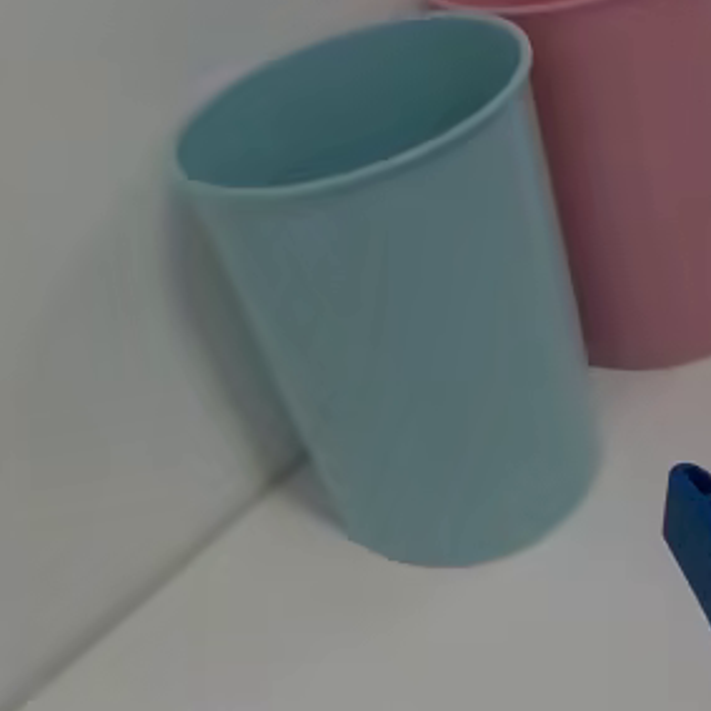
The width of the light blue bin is 14.7 cm.
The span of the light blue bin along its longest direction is 26.7 cm.
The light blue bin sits 39.5 cm from the camera.
